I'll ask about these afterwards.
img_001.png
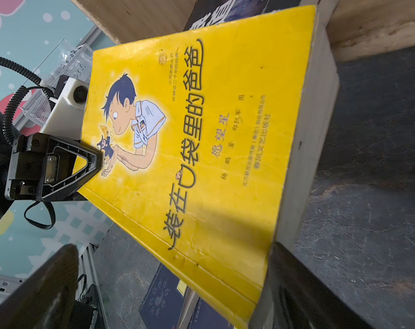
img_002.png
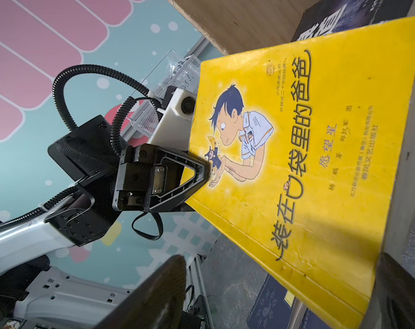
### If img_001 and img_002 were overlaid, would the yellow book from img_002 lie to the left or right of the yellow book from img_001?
right

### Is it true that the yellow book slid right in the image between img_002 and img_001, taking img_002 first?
no

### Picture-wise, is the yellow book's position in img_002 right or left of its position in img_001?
right

